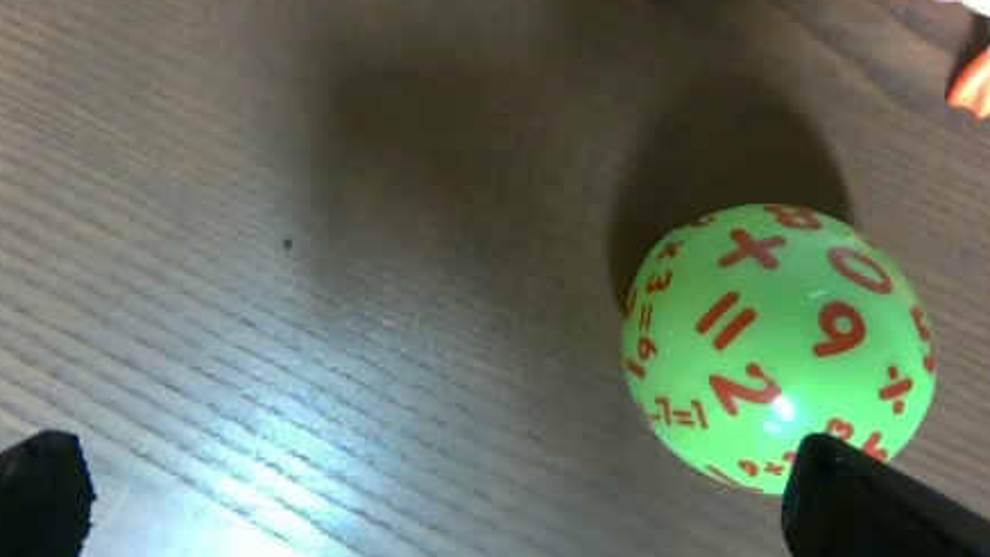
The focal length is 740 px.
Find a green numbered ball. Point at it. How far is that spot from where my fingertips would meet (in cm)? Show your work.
Where the fingertips would meet: at (417, 474), depth ≈ 9.5 cm
Green numbered ball: at (778, 352), depth ≈ 14.4 cm
Ahead = object depth − fingertip depth = 14.4 − 9.5 = 4.9 cm
Right of the fingertips ≈ 7.0 cm
Down from the fingertips ≈ -0.7 cm
Straight-line distance = √(ahead² + right² + down²) = √(4.9² + 7.0² + (-0.7)²) = 8.6 cm
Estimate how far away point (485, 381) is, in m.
0.207
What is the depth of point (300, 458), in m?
0.206
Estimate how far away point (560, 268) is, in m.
0.207
